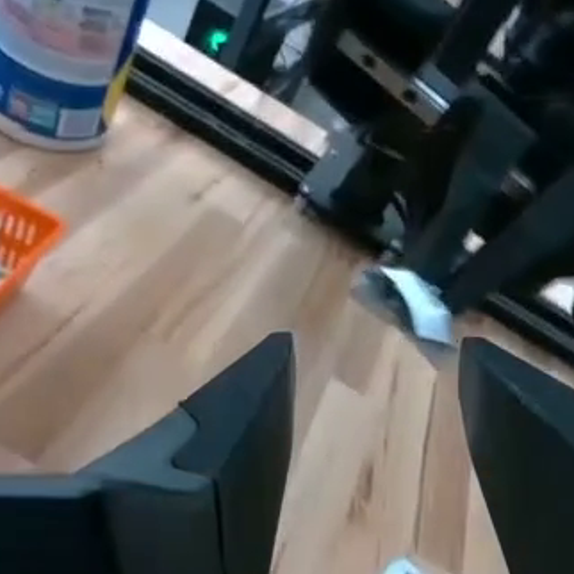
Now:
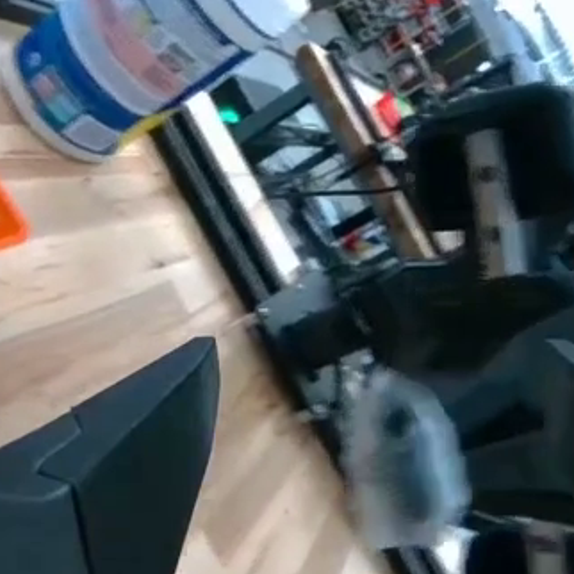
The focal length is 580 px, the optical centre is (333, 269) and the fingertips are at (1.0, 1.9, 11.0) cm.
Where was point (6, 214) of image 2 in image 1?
[43, 220]
